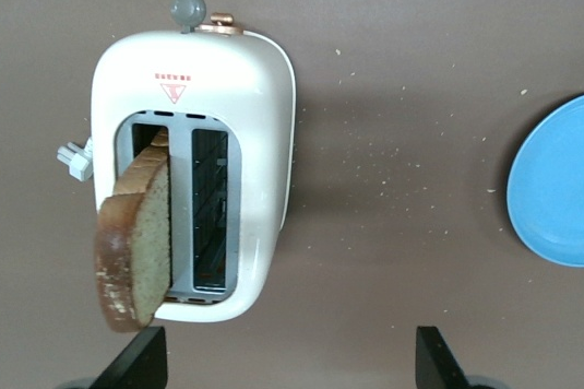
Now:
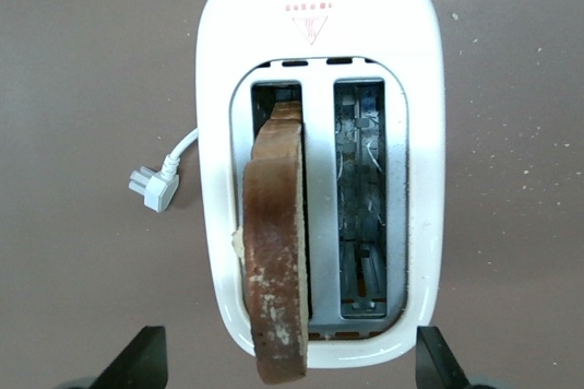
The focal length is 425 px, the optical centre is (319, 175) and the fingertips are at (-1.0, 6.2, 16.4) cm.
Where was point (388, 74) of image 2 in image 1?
[229, 130]
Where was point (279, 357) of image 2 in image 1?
[119, 319]
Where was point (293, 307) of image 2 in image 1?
[125, 292]
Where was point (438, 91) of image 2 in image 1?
[266, 143]
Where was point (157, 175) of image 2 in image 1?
[81, 152]
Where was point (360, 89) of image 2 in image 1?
[214, 132]
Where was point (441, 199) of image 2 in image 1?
[266, 217]
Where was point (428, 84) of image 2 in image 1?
[257, 139]
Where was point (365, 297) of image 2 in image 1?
[220, 274]
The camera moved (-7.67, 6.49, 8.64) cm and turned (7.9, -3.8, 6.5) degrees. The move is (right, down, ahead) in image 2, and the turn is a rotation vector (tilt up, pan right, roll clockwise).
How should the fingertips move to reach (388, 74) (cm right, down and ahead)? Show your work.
In image 1: (229, 130)
Lens distortion: small
With the camera's turn undone = (229, 130) rotated by (-7.9, 3.8, -6.5) degrees = (257, 198)
Shift in x = 257 - 388 = -131 px
Pixels from centre = 257 - 319 = -62 px
Depth = (focal length * move right - pixels from centre * move ahead) / shift = (425 * (-7.67) - (-62) * 8.64) / (-131) = (-3259.75 - (-535.68)) / (-131) = -2724.07 / (-131) = 20.8 cm
Right of the camera = (x - centre x) * depth / focal length = (388 - 319) * 20.8 / 425 = 3.4 cm
Down from the camera = (y - centre y) * depth / focal length = (74 - 175) * 20.8 / 425 = -4.9 cm
Offset = (right, down, depth) - fingertips = (3.4, -4.9, 20.8) - (-1.0, 6.2, 16.4) = (4.4, -11.1, 4.4) cm
Would closing now pinch that exact spot? no
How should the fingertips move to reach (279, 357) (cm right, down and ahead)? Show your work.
In image 1: (119, 319)
Lens distortion: small
With the camera's turn undone = (119, 319) rotated by (-7.9, 3.8, -6.5) degrees = (163, 404)
Shift in x = 163 - 279 = -116 px
Pixels from centre = 163 - 319 = -156 px
Depth = (focal length * move right - pixels from centre * move ahead) / shift = (425 * (-7.67) - (-156) * 8.64) / (-116) = (-3259.75 - (-1347.84)) / (-116) = -1911.91 / (-116) = 16.5 cm
Right of the camera = (x - centre x) * depth / focal length = (279 - 319) * 16.5 / 425 = -1.6 cm
Down from the camera = (y - centre y) * depth / focal length = (357 - 175) * 16.5 / 425 = 7.1 cm
Offset = (right, down, depth) - fingertips = (-1.6, 7.1, 16.5) - (-1.0, 6.2, 16.4) = (-0.6, 0.9, 0.1) cm
Would closing now pinch that exact spot? yes
